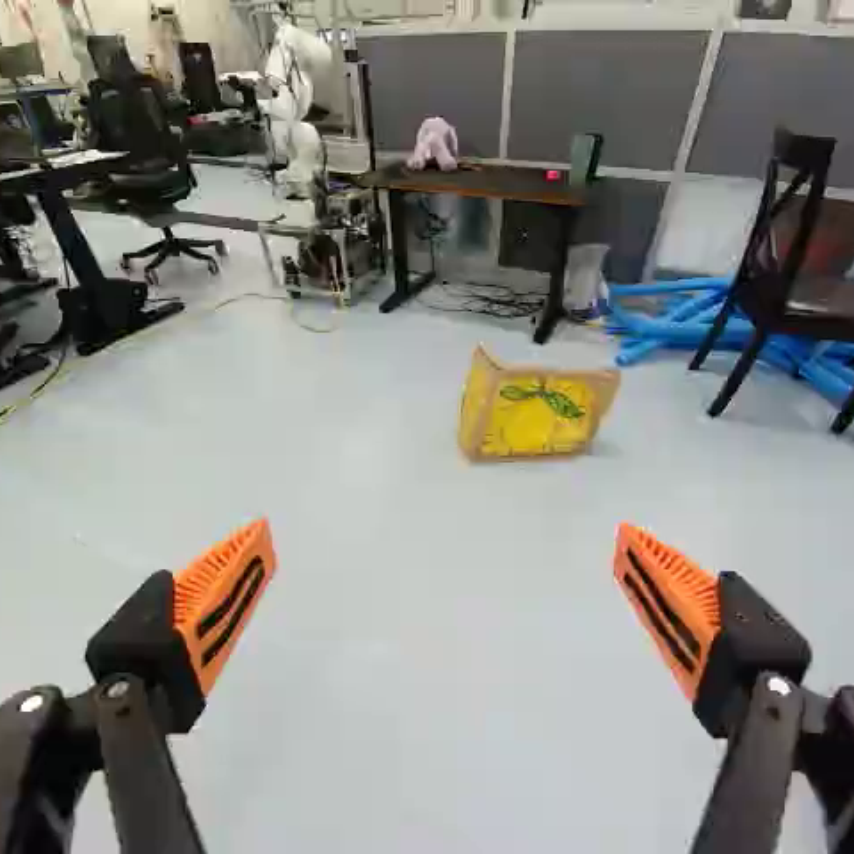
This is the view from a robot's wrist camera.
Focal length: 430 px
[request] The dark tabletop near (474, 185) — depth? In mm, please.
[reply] 1769 mm
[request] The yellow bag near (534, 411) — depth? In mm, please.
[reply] 1380 mm
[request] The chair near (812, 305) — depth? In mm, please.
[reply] 1332 mm
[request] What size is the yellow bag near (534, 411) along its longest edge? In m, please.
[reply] 0.459 m
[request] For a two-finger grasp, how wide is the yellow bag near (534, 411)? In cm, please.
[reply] 30.0 cm
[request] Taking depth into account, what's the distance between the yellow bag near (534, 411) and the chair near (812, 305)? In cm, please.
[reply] 93.9 cm
